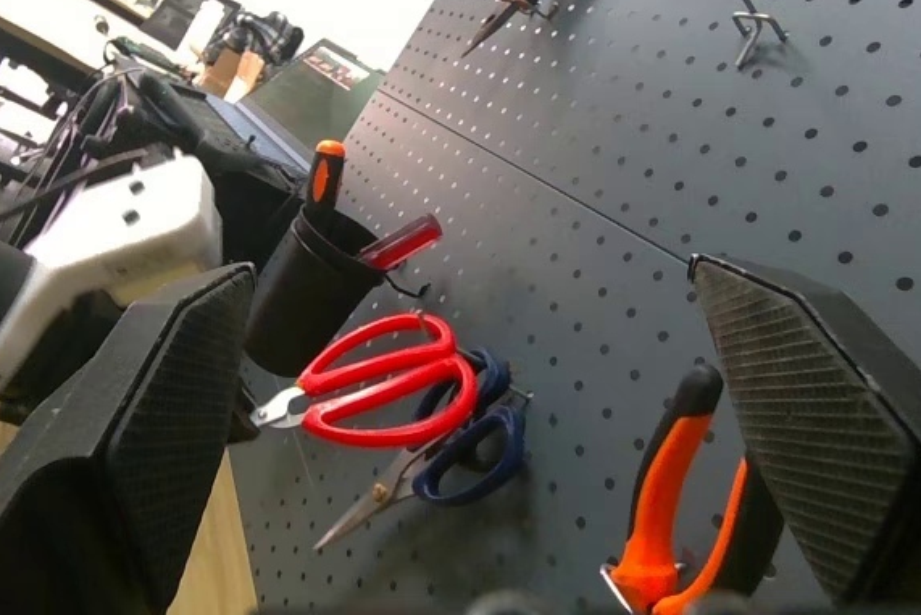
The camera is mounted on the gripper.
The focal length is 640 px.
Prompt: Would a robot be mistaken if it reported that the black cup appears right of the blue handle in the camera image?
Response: Yes

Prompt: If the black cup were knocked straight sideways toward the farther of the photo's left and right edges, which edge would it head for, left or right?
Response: Right

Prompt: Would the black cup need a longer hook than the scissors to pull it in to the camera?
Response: Yes

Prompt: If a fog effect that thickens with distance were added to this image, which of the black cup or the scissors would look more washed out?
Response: The black cup

